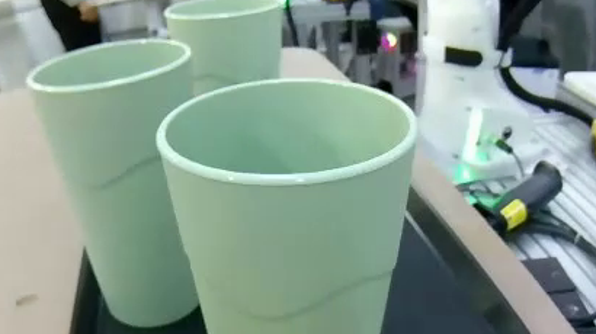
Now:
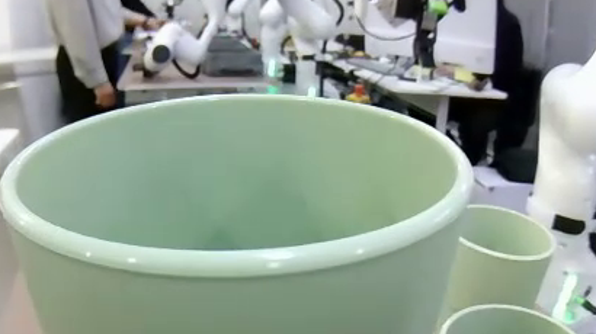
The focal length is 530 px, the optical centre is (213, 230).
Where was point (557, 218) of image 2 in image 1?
[448, 51]
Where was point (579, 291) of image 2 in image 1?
[491, 130]
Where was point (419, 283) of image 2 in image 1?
on the gripper
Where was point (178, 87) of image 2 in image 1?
out of view
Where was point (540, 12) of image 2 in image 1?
out of view
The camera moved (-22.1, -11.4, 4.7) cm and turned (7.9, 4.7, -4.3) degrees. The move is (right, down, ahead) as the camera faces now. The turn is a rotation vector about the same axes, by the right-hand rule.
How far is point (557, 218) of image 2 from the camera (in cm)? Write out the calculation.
Match in image 1: (448, 51)
Lens distortion: too large to triangulate
Depth ≈ 66.7 cm
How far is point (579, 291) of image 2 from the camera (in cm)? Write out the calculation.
Match in image 1: (491, 130)
Lens distortion: too large to triangulate
Depth ≈ 69.2 cm
